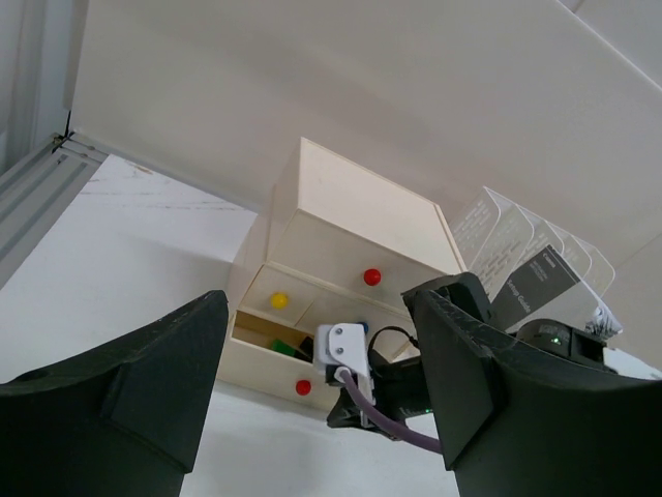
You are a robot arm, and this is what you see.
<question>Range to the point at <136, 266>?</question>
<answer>0.542 meters</answer>
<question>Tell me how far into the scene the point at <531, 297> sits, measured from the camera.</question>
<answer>0.701 meters</answer>
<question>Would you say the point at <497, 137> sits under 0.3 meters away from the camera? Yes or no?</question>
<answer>no</answer>
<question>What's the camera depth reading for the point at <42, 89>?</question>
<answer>0.715 meters</answer>
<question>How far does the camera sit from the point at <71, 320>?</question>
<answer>0.446 meters</answer>
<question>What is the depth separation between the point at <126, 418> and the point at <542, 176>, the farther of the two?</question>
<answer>0.709 meters</answer>
